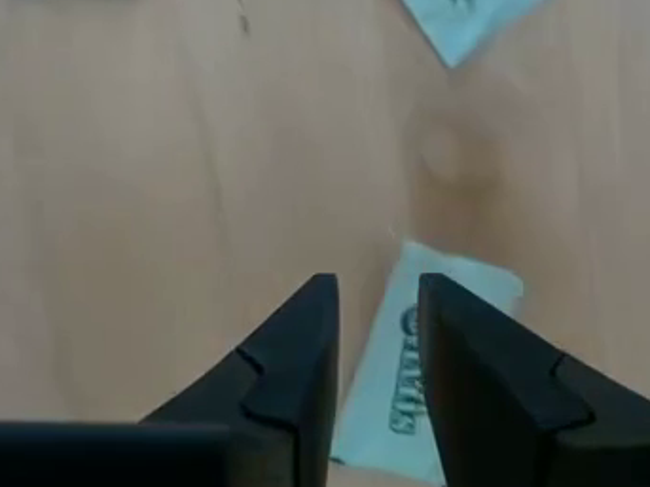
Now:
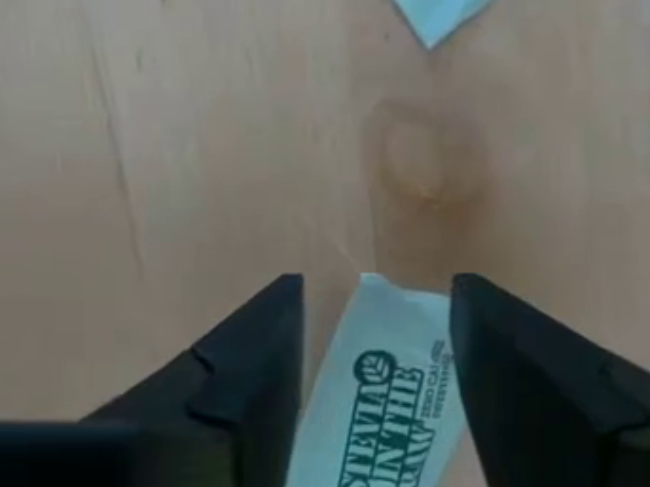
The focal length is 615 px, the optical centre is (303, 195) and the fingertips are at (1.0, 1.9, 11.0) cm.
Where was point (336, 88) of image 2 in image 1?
[379, 100]
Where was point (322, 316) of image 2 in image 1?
[373, 282]
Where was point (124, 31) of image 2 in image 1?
[214, 59]
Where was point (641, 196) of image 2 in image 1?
[621, 182]
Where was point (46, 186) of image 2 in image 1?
[150, 186]
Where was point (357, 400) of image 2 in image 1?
[403, 349]
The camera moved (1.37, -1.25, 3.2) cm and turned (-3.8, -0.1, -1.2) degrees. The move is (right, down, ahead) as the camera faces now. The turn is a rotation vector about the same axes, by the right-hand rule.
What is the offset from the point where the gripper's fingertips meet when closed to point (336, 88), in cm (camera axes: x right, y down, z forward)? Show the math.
In image 1: (379, 100)
Lens distortion: small
Corrected for the turn = (379, 100) rotated by (3.8, 0.1, 1.2) degrees = (383, 59)
Shift in x = 383 - 336 = 47 px
Pixels from centre = 383 - 303 = 80 px
Depth = (focal length * move right - pixels from centre * move ahead) / shift = (615 * 1.37 - 80 * 3.2) / 47 = (842.55 - 256) / 47 = 586.55 / 47 = 12.5 cm
Right of the camera = (x - centre x) * depth / focal length = (336 - 303) * 12.5 / 615 = 0.7 cm
Down from the camera = (y - centre y) * depth / focal length = (88 - 195) * 12.5 / 615 = -2.2 cm
From the fingertips = (right, down, depth) - fingertips = (0.7, -2.2, 12.5) - (1.0, 1.9, 11.0) = (-0.3, -4.1, 1.5) cm
Is that point where the fingertips would close? no
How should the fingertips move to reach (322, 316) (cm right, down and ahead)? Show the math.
In image 1: (373, 282)
Lens distortion: small
Corrected for the turn = (373, 282) rotated by (3.8, 0.1, 1.2) degrees = (372, 242)
Shift in y = 242 - 316 = -74 px
Pixels from centre = 242 - 195 = 47 px
Depth = (focal length * move down - pixels from centre * move ahead) / shift = (615 * (-1.25) - 47 * 3.2) / (-74) = (-768.75 - 150.4) / (-74) = -919.15 / (-74) = 12.4 cm
Right of the camera = (x - centre x) * depth / focal length = (322 - 303) * 12.4 / 615 = 0.4 cm
Down from the camera = (y - centre y) * depth / focal length = (316 - 195) * 12.4 / 615 = 2.4 cm
From the fingertips = (right, down, depth) - fingertips = (0.4, 2.4, 12.4) - (1.0, 1.9, 11.0) = (-0.6, 0.5, 1.4) cm
Is that point where the fingertips would close? maybe
